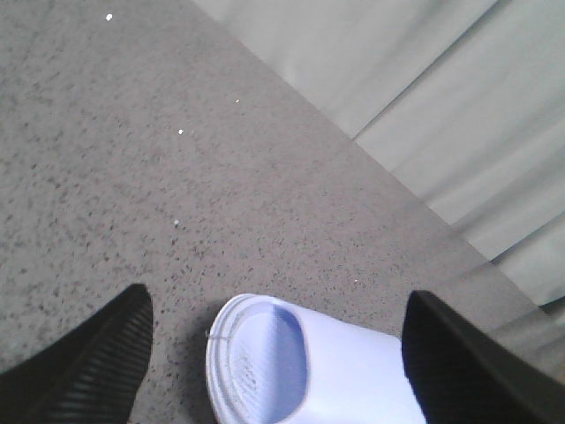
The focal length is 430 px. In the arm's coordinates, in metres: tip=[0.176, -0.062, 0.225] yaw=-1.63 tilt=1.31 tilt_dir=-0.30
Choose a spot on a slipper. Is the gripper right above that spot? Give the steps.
Slipper: pixel (291, 372)
Spot straight below the gripper: below the picture
Error right in the picture ≈ 0.089 m
Error up in the picture ≈ 0.049 m
Picture right, in the arm's axes = (cos(yaw), sin(yaw)) = (cos(-1.63), sin(-1.63)) = (-0.059, -0.998)
Picture up, in the arm's axes = (-sin(yaw), cos(yaw)) = (0.998, -0.059)
Move = error right × picture right + error up × picture up = 0.089 × (-0.059, -0.998) + 0.049 × (0.998, -0.059) = (0.044, -0.092) m
Target = tip + move = (0.176, -0.062) + (0.044, -0.092) = (0.220, -0.154) m
Length of the move = √(0.044² + (-0.092)²) = 0.102 m
Lined up (within 0.02 m)? 0.102 ≥ 0.02, so no
